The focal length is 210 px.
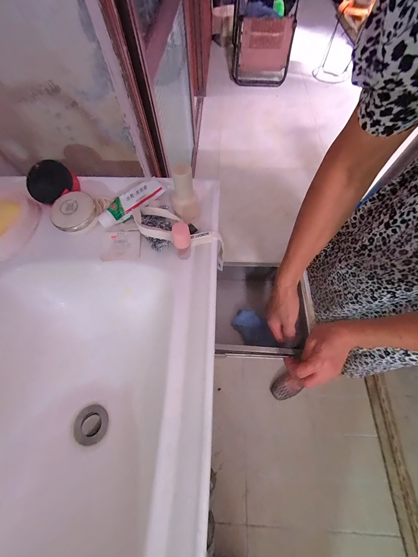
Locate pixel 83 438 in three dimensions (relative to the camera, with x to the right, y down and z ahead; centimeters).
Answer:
(-20.9, 26.5, 34.9)

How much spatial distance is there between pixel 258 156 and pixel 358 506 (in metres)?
1.900

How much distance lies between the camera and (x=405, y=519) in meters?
0.726

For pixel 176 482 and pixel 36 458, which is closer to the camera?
pixel 176 482

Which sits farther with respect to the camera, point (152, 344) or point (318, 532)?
point (318, 532)

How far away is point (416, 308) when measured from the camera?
1.353 ft

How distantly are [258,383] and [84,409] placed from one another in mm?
748

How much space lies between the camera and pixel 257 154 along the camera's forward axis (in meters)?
1.538

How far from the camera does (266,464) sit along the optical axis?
0.848 meters

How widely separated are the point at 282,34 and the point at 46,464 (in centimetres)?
251.1

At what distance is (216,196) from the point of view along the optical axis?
35.5cm

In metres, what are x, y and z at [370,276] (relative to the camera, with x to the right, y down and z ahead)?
(0.352, -0.005, 0.459)

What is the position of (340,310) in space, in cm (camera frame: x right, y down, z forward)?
(36.2, 8.7, 57.9)

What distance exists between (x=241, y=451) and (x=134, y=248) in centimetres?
95.3

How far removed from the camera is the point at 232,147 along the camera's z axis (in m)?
1.539

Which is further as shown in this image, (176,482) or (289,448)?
(289,448)

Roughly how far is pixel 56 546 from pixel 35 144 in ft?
2.065

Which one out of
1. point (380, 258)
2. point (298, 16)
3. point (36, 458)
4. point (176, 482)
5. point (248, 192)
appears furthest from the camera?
point (298, 16)

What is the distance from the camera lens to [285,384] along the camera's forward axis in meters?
0.916

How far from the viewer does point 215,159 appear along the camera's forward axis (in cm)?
145.3

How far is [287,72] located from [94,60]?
2062mm

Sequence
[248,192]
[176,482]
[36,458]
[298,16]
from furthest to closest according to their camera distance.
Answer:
[298,16] → [248,192] → [36,458] → [176,482]

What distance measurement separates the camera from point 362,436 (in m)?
0.855
